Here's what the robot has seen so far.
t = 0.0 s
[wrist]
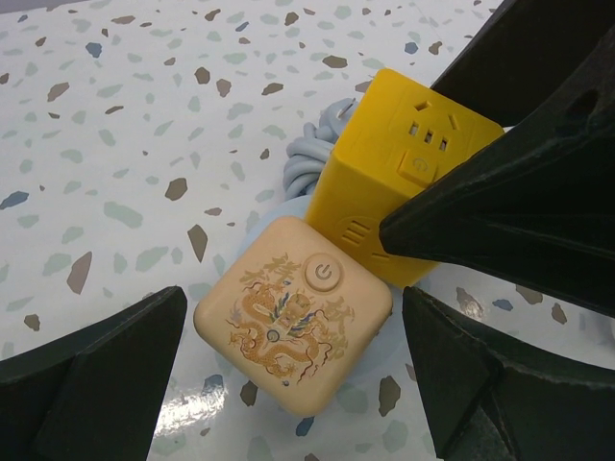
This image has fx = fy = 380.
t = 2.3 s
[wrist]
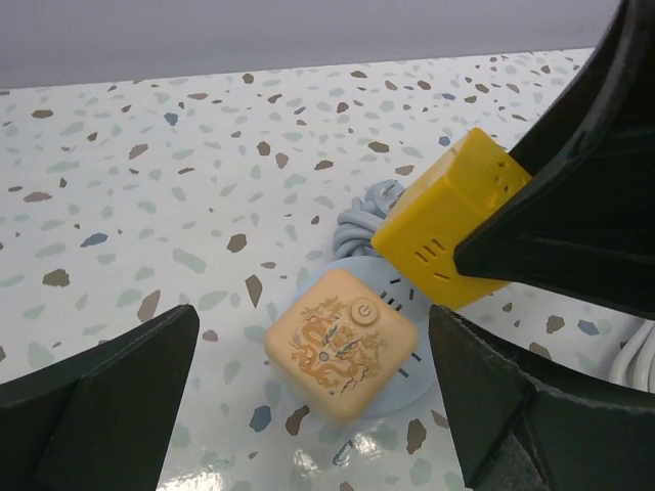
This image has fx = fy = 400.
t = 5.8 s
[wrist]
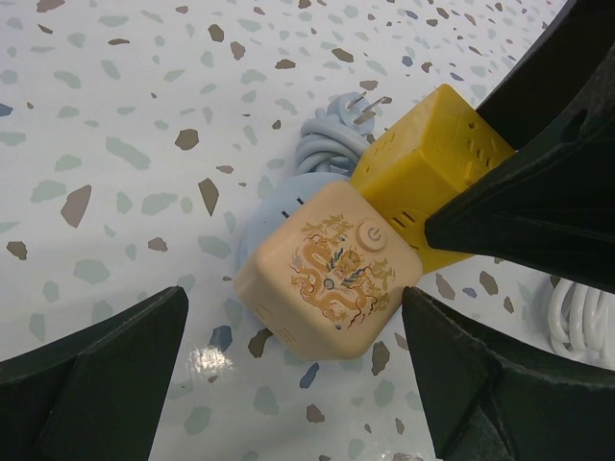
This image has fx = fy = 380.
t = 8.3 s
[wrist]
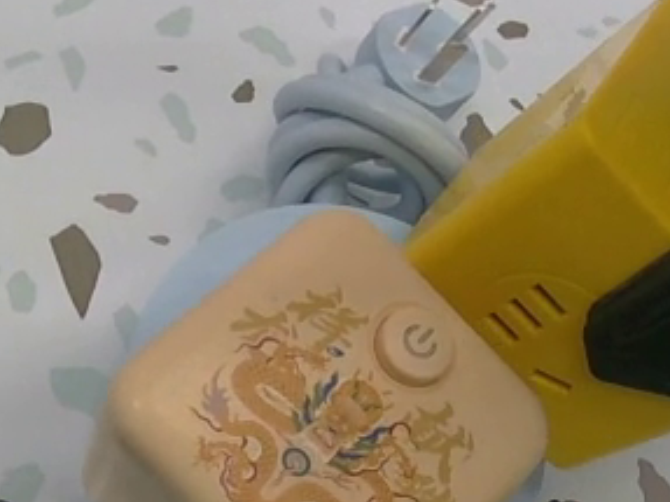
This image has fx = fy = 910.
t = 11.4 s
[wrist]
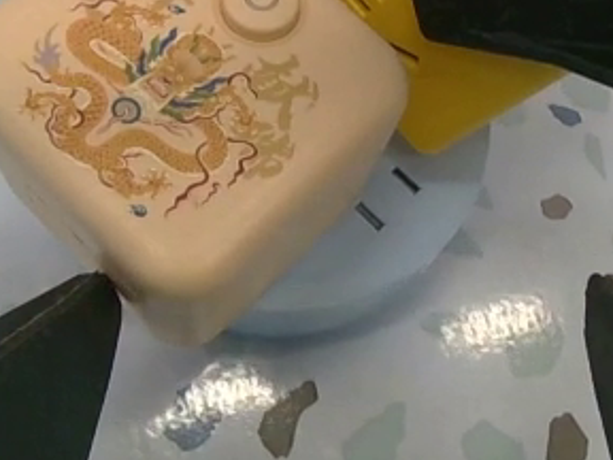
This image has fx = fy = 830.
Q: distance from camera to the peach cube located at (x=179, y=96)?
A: It's roughly 12.7 cm from the lens.
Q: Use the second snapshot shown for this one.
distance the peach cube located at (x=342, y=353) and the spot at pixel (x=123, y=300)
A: Around 18.5 cm.
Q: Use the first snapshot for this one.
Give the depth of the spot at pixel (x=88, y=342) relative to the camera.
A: Roughly 8.9 cm.
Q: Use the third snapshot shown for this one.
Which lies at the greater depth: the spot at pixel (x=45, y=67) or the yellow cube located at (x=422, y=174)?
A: The spot at pixel (x=45, y=67), it's more distant.
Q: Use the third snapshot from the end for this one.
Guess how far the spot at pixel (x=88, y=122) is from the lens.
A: It's roughly 23.6 cm from the lens.
